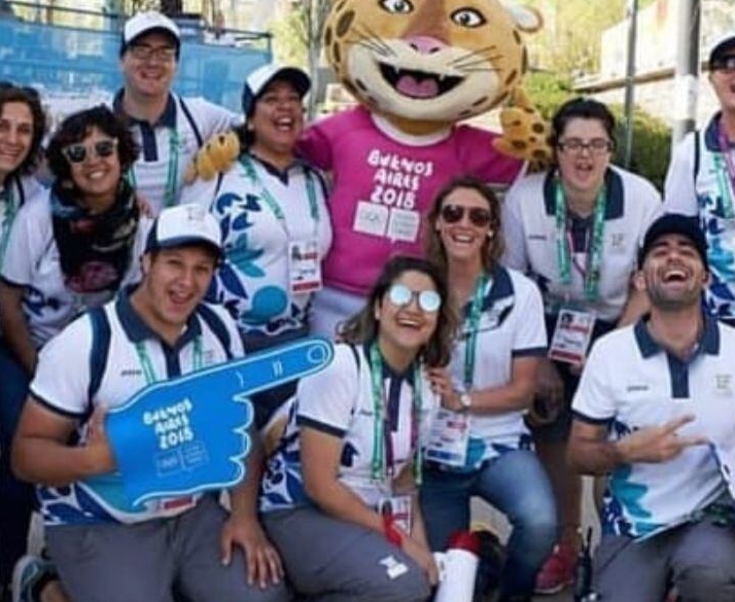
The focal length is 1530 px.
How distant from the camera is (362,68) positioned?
5078 mm

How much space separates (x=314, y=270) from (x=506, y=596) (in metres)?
1.16

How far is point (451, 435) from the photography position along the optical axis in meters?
4.54

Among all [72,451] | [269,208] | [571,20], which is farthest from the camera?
[571,20]

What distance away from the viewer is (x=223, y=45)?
16.3 m

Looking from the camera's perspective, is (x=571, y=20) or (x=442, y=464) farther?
(x=571, y=20)

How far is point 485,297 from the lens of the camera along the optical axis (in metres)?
4.63

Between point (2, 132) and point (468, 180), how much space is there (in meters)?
1.38

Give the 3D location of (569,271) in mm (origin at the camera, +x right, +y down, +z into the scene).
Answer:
(642, -95, 4893)

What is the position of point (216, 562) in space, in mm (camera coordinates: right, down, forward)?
(-418, 725, 4245)

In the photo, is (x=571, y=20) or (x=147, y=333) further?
(x=571, y=20)

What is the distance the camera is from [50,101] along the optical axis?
45.1 feet

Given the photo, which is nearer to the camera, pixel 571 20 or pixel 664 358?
pixel 664 358

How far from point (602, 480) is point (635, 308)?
0.92 metres

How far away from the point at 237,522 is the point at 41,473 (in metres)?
0.59

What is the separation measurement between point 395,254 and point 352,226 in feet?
0.61

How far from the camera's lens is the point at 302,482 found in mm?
4313

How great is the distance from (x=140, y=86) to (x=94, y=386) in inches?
47.5

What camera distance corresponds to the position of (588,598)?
4.38 metres

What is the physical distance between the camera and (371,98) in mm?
5091

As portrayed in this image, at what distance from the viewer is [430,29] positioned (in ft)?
16.5

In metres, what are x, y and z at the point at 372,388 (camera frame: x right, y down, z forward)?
(0.01, 0.24, 4.25)

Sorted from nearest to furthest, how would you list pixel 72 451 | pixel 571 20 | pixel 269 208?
1. pixel 72 451
2. pixel 269 208
3. pixel 571 20
